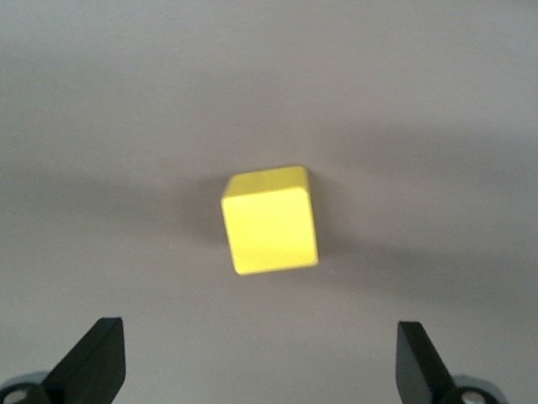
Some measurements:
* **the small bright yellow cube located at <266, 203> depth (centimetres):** 27
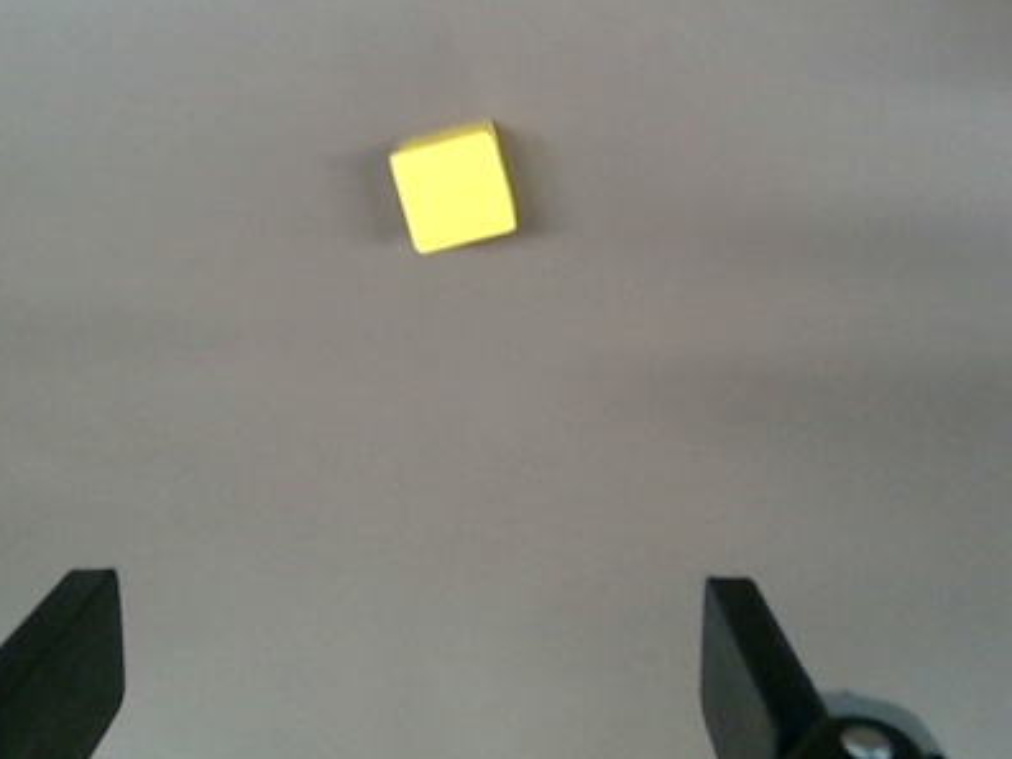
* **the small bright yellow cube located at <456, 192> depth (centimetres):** 47
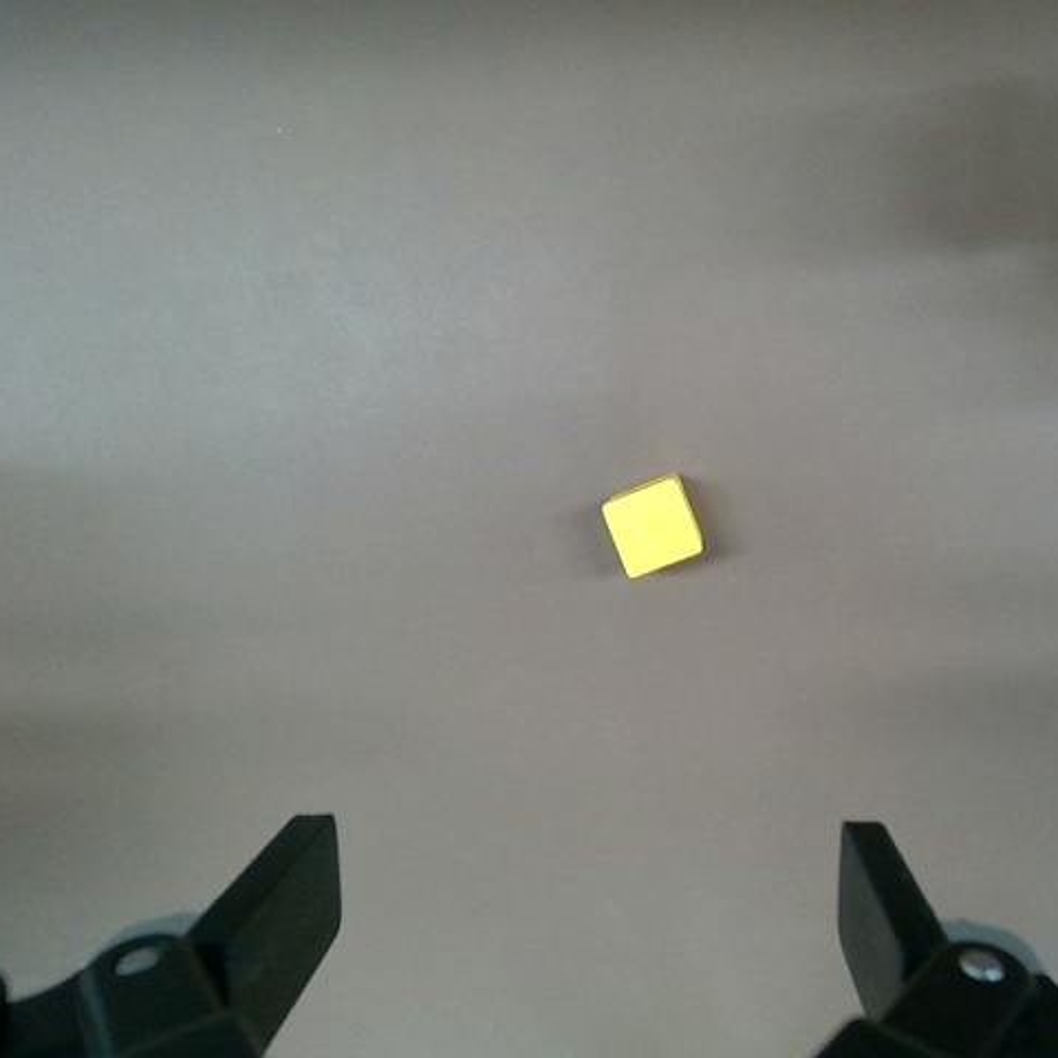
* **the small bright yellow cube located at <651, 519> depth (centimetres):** 53
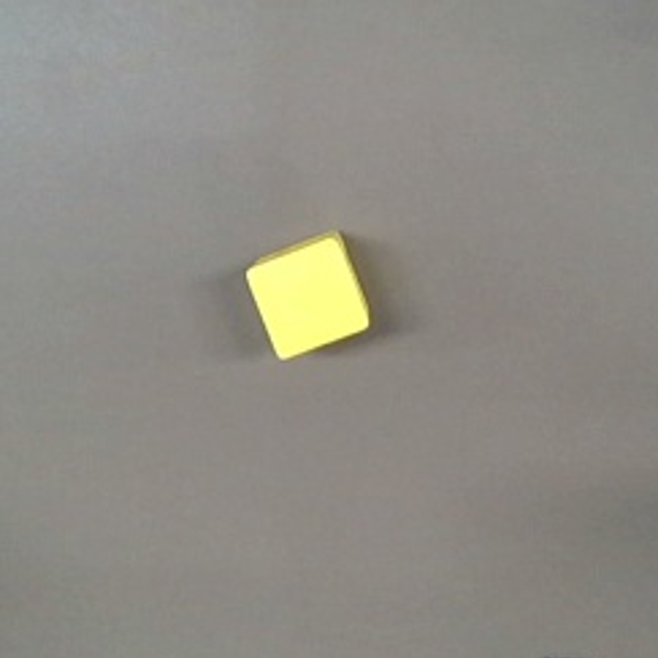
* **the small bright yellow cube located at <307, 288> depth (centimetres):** 53
